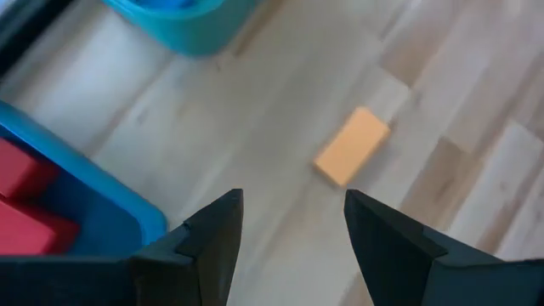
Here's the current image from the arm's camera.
Q1. From the camera's view, which side of the red block at 29,172 should I push, right or left, to slide it away from the orange block at 363,133?
A1. right

Q2. Suppose the red block at 29,172 leans over sideways onto the orange block at 363,133. Which side of the red block at 29,172 should be propped, right or left, camera's view?
A2. right

